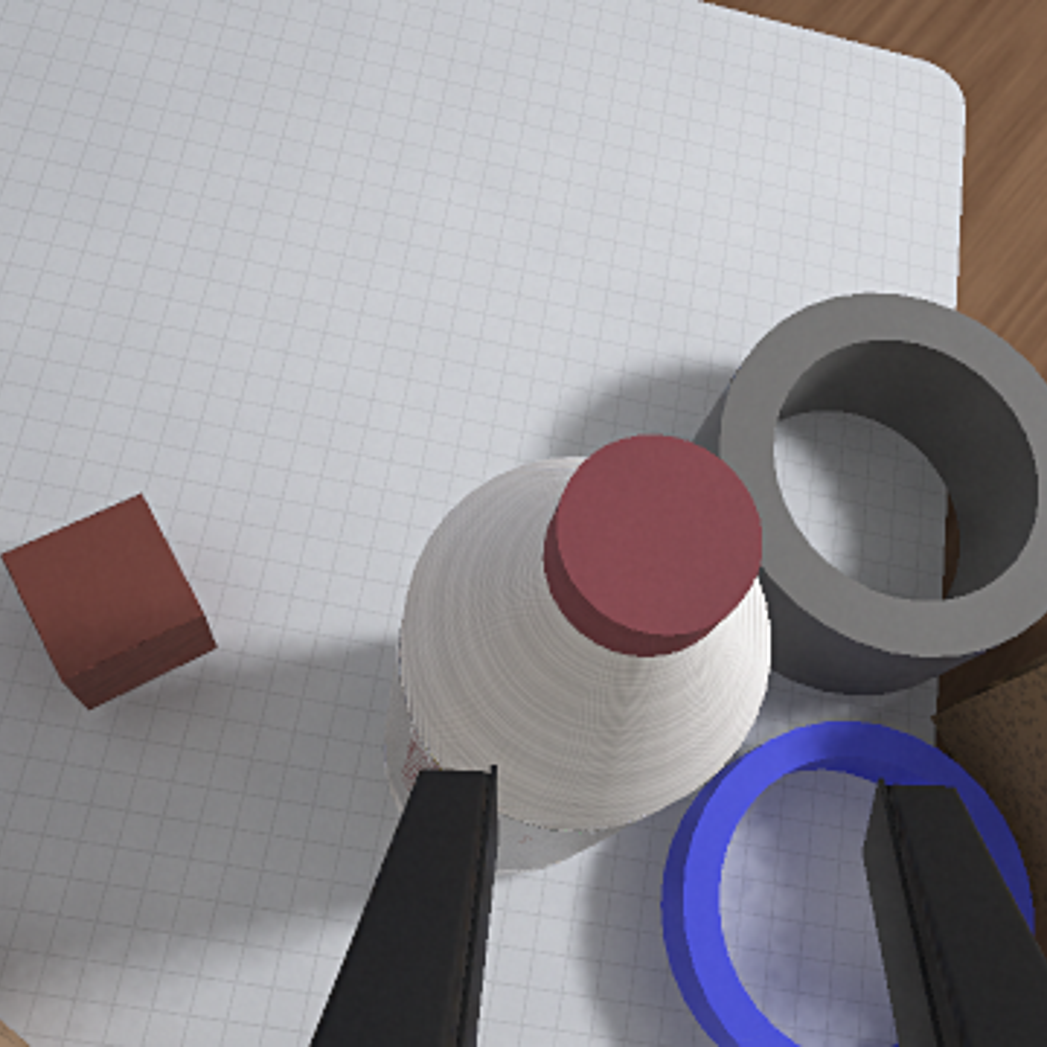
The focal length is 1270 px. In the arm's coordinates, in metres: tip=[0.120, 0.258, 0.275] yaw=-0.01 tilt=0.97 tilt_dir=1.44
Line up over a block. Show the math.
Block: at (109, 603)
Where the gripper would land if lowered straight down: (480, 910)
Offset right in the image: about -0.097 m
Offset up in the image: about 0.064 m
Image right, in the arm's axes = (cos(yaw), sin(yaw)) = (cos(-0.01), sin(-0.01)) = (1.000, -0.010)
Image up, in the arm's axes = (-sin(yaw), cos(yaw)) = (0.010, 1.000)
Move = offset right * image right + offset up * image up = -0.097 * (1.000, -0.010) + 0.064 * (0.010, 1.000) = (-0.096, 0.065) m
New position = tip + move = (0.120, 0.258) + (-0.096, 0.065) = (0.024, 0.323) m
Distance to move = sqrt((-0.096)^2 + 0.065^2) = 0.116 m
Already lined up (within 0.02 m)? 0.116 >= 0.02, so no
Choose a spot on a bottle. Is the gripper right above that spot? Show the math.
Bottle: at (562, 690)
Where the gripper would land if lowered straight down: (480, 910)
Offset right in the image: about -0.003 m
Offset up in the image: about 0.025 m
Image right, in the arm's axes = (cos(yaw), sin(yaw)) = (cos(-0.01), sin(-0.01)) = (1.000, -0.010)
Image up, in the arm's axes = (-sin(yaw), cos(yaw)) = (0.010, 1.000)
Move = offset right * image right + offset up * image up = -0.003 * (1.000, -0.010) + 0.025 * (0.010, 1.000) = (-0.003, 0.025) m
New position = tip + move = (0.120, 0.258) + (-0.003, 0.025) = (0.117, 0.283) m
Distance to move = sqrt((-0.003)^2 + 0.025^2) = 0.025 m
Lined up (within 0.02 m)? 0.025 >= 0.02, so no
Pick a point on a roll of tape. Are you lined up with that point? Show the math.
Roll of tape: at (716, 821)
Where the gripper would land if lowered straight down: (480, 910)
Offset right in the image: about 0.057 m
Offset up in the image: about 0.023 m
Image right, in the arm's axes = (cos(yaw), sin(yaw)) = (cos(-0.01), sin(-0.01)) = (1.000, -0.010)
Image up, in the arm's axes = (-sin(yaw), cos(yaw)) = (0.010, 1.000)
Move = offset right * image right + offset up * image up = 0.057 * (1.000, -0.010) + 0.023 * (0.010, 1.000) = (0.057, 0.022) m
New position = tip + move = (0.120, 0.258) + (0.057, 0.022) = (0.177, 0.280) m
Distance to move = sqrt(0.057^2 + 0.022^2) = 0.061 m
Lined up (within 0.02 m)? 0.061 >= 0.02, so no
